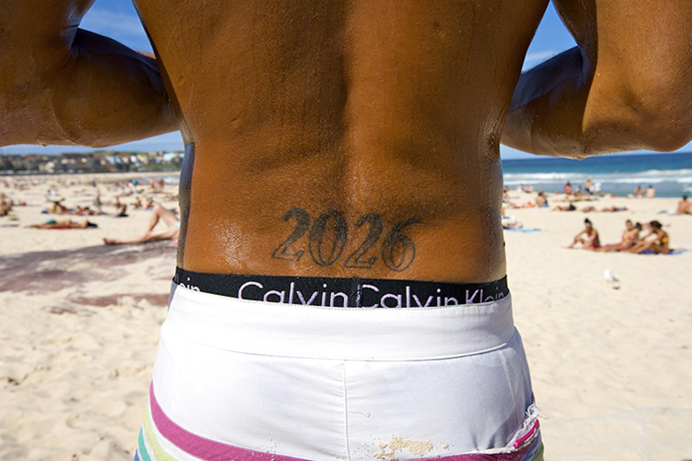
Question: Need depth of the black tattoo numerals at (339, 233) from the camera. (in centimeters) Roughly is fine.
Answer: 58 cm

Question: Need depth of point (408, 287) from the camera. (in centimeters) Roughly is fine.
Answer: 57 cm

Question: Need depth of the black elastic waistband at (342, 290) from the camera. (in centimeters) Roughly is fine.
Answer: 57 cm

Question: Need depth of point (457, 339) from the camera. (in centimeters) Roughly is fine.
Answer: 57 cm

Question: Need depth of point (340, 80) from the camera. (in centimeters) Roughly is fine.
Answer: 57 cm

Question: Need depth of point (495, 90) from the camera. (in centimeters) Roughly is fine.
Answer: 59 cm

